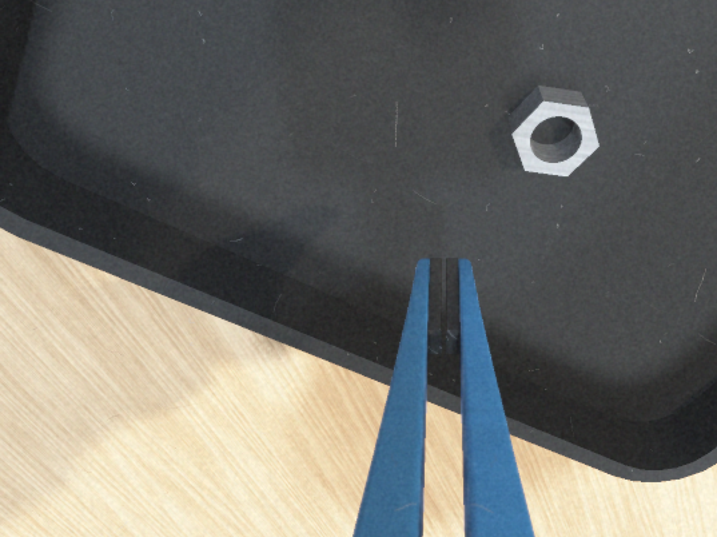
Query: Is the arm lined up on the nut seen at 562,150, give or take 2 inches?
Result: Yes
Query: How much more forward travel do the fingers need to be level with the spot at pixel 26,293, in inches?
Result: Around 3 inches to go.
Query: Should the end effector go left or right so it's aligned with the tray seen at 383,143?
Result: Hmm, left.
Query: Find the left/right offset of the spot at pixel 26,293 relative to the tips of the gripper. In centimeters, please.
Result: Roughly 13 centimeters left for the spot at pixel 26,293.
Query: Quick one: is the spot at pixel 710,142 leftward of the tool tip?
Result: No
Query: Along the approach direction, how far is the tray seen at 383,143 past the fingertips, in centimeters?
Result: 6 centimeters along the approach axis.
